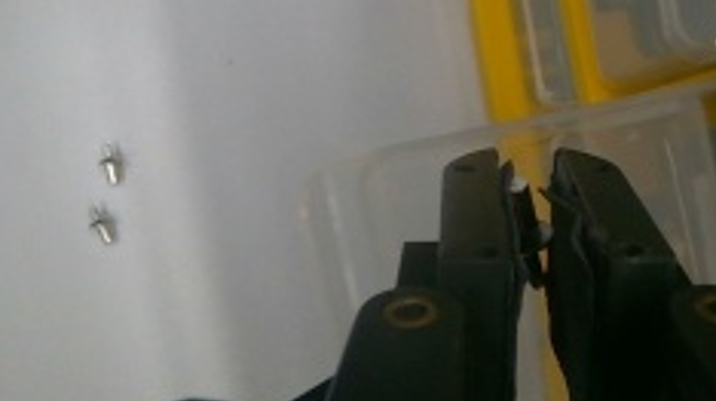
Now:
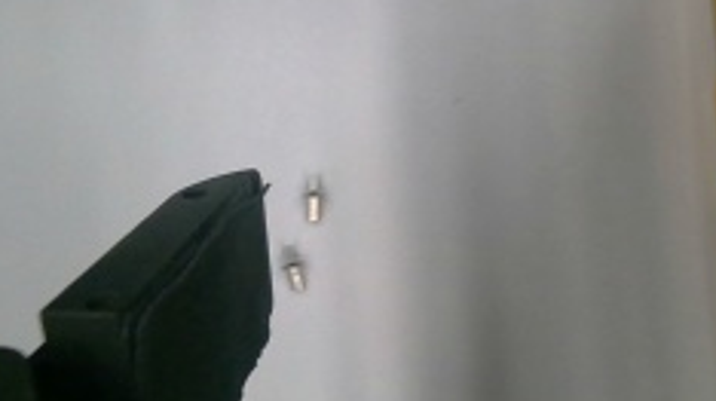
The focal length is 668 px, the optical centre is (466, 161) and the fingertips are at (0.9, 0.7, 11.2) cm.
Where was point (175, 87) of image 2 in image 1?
out of view
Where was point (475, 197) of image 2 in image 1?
[256, 143]
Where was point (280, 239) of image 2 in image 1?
[84, 203]
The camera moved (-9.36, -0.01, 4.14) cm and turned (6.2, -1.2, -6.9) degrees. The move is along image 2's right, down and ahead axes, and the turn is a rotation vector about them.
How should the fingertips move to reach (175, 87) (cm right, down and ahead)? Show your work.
In image 1: out of view, so can't triangulate
Depth ≈ 25.2 cm
Right of the camera = (x - centre x) · depth / focal length = (175 - 466) · 25.2 / 668 = -11.0 cm
Down from the camera = (y - centre y) · depth / focal length = (87 - 161) · 25.2 / 668 = -2.8 cm
From the fingertips = (right, down, depth) - fingertips = (-11.0, -2.8, 25.2) - (0.9, 0.7, 11.2) = (-11.9, -3.5, 14.0) cm
Between the fingers? no
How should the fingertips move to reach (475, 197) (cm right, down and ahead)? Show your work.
In image 1: (256, 143)
Lens distortion: small
With the camera's turn undone = (256, 143) rotated by (-6.2, 1.2, 6.9) degrees = (270, 191)
Parallax in x = 270 - 475 = -205 px
Pixels from centre = 270 - 466 = -196 px
Depth = (focal length · move right - pixels from centre · move ahead) / parallax = (668 · (-9.36) - (-196) · 4.14) / (-205) = (-6252.48 - (-811.44)) / (-205) = -5441.04 / (-205) = 26.5 cm
Right of the camera = (x - centre x) · depth / focal length = (475 - 466) · 26.5 / 668 = 0.4 cm
Down from the camera = (y - centre y) · depth / focal length = (197 - 161) · 26.5 / 668 = 1.4 cm
From the fingertips = (right, down, depth) - fingertips = (0.4, 1.4, 26.5) - (0.9, 0.7, 11.2) = (-0.5, 0.7, 15.3) cm
Between the fingers? no
